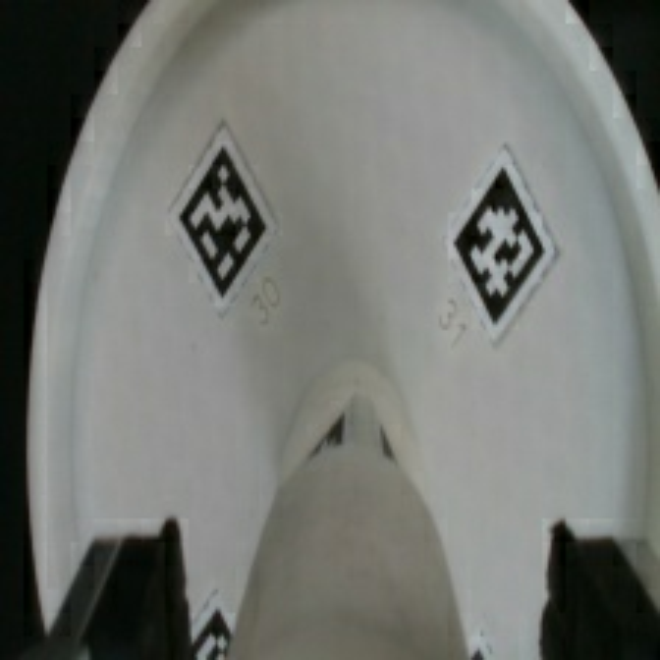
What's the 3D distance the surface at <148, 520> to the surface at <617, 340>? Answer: about 15.3 cm
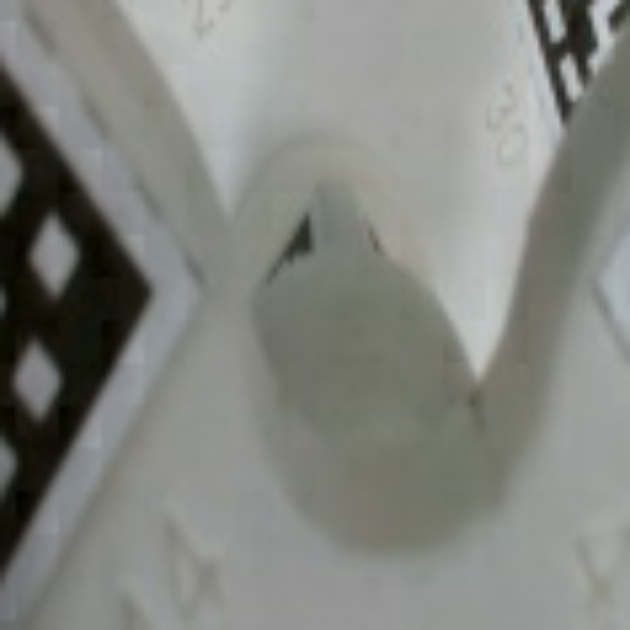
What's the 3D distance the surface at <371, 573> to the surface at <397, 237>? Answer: about 8.8 cm
